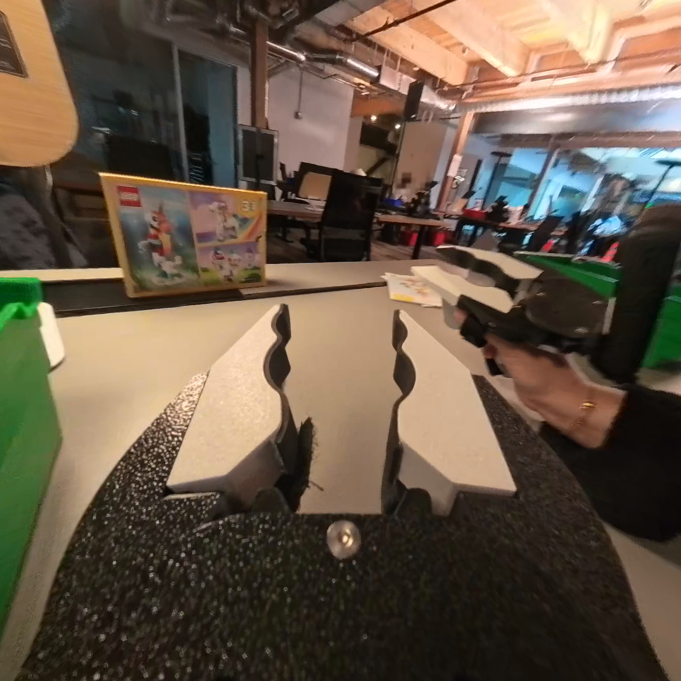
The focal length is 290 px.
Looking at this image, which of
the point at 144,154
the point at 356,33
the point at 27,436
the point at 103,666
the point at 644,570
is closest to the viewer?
the point at 103,666

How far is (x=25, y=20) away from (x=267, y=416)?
0.376 metres

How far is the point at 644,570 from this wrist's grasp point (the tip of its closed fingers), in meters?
0.235

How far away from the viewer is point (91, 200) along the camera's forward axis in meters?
3.749

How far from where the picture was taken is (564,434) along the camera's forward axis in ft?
0.801

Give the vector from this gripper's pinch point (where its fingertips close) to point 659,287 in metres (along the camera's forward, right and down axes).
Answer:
(0.020, 0.192, -0.017)

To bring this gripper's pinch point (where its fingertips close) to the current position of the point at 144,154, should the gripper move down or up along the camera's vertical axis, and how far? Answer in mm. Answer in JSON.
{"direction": "up", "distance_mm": 1573}

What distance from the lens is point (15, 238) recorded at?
1.607 metres

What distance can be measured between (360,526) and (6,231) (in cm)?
249.0

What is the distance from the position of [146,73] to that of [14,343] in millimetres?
6375

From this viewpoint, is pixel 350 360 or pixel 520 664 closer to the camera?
pixel 520 664

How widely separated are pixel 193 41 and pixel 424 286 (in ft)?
20.164

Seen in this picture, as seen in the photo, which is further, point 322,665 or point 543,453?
point 543,453

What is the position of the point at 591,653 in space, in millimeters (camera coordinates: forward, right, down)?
(39, 34, 42)

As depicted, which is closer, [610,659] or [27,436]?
[610,659]

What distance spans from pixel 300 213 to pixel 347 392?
2.277 metres

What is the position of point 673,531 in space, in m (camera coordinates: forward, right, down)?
(0.181, 0.210, 0.121)

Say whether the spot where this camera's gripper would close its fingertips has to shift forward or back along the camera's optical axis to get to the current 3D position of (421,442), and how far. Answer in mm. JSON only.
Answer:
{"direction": "back", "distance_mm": 82}

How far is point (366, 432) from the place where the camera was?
23.2 centimetres

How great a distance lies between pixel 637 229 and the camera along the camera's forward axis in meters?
0.168

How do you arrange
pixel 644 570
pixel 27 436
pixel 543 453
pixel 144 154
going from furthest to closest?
pixel 144 154 → pixel 644 570 → pixel 27 436 → pixel 543 453

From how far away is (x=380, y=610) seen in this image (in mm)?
42

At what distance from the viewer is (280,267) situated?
0.603m

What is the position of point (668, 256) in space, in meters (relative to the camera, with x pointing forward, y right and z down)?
(0.162, 0.186, -0.047)

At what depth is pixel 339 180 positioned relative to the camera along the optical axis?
77.44 inches

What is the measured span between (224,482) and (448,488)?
0.160ft

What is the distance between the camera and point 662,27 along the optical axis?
154.30 inches
